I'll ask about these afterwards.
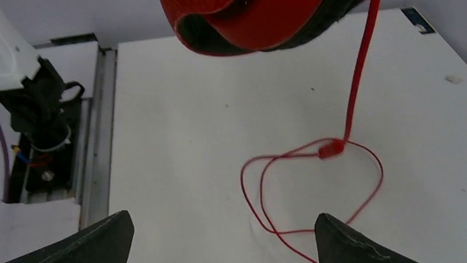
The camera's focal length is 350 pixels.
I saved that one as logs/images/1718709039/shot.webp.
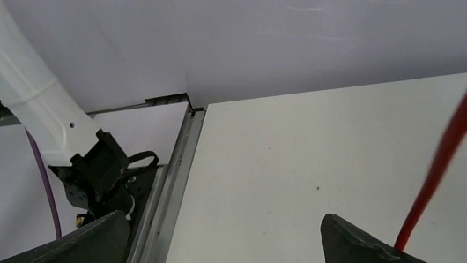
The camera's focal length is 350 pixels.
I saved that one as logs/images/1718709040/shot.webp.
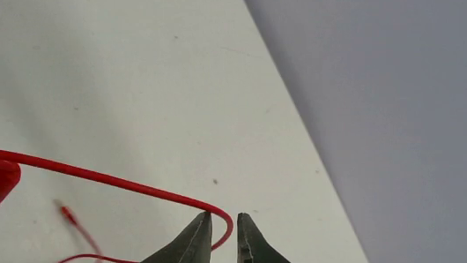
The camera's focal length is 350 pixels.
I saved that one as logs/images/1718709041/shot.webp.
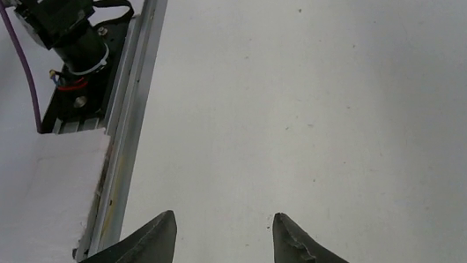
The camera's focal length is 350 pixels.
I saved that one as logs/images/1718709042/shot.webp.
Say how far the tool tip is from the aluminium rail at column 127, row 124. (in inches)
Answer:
Around 13 inches.
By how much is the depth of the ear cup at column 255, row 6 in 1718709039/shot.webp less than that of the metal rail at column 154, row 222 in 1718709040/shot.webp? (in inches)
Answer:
16 inches.
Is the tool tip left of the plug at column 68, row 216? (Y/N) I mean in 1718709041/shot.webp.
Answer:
N.
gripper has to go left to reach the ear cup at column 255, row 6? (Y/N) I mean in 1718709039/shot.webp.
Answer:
N.
